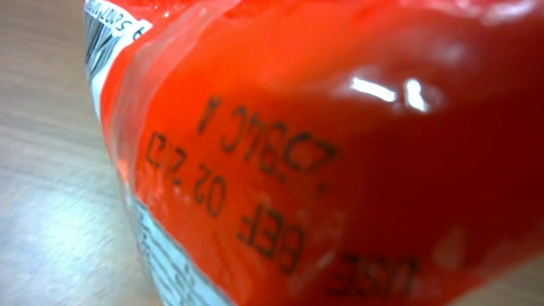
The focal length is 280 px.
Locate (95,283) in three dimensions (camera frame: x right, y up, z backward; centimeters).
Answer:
(-12.6, -9.5, -19.8)

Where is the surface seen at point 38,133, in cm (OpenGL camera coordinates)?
(-22.4, 1.8, -26.4)

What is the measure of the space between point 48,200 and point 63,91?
0.134 metres

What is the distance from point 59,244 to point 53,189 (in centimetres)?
5.1

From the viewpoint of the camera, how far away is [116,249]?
0.699 feet

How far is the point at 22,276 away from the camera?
196 mm

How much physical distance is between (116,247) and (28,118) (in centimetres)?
17.3

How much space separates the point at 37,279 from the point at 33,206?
6.1cm

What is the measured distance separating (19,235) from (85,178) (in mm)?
60

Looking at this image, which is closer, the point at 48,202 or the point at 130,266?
the point at 130,266

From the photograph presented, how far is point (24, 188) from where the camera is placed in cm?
23.2

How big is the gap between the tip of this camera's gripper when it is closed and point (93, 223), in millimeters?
193

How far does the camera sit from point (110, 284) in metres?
0.199

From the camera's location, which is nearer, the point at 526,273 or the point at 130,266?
the point at 130,266

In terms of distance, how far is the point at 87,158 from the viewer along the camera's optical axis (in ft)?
0.838

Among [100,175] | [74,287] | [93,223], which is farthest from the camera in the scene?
[100,175]

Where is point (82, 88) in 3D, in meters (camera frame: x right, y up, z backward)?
(-0.208, 0.071, -0.304)

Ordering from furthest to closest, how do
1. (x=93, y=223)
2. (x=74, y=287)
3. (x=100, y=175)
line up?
1. (x=100, y=175)
2. (x=93, y=223)
3. (x=74, y=287)

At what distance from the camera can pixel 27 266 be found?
199mm

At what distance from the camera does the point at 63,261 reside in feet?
0.669

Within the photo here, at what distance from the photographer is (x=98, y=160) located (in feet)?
0.839

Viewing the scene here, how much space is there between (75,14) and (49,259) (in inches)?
13.57

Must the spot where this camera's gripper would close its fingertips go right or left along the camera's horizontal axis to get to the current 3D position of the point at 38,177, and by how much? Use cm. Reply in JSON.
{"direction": "left", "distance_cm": 20.2}

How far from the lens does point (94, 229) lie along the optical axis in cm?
22.0

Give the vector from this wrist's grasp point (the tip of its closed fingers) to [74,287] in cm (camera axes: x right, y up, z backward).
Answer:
(-13.9, -6.2, -10.0)
